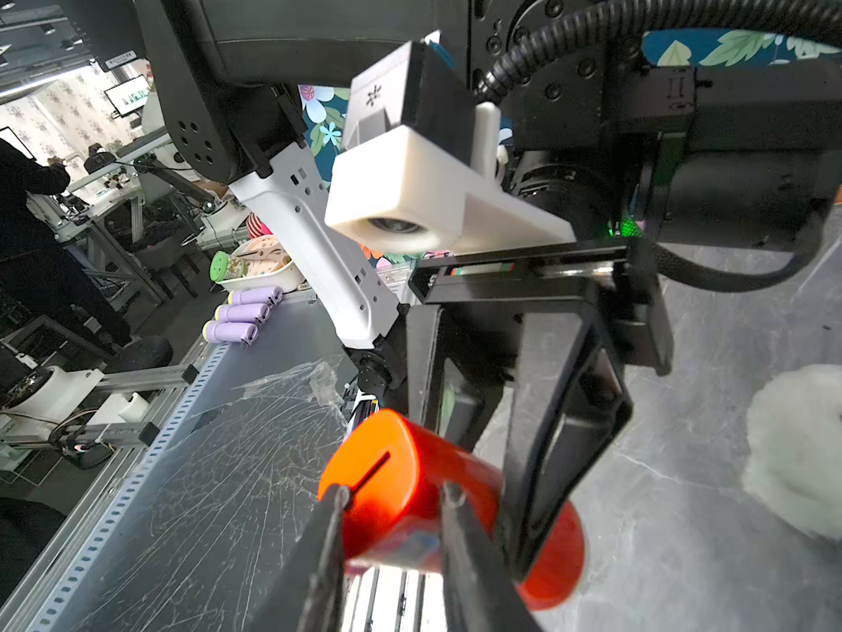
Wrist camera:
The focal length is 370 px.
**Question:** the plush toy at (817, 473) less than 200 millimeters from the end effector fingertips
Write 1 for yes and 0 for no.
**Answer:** 0

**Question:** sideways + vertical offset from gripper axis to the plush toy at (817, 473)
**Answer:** 292 millimeters to the right; 125 millimeters down

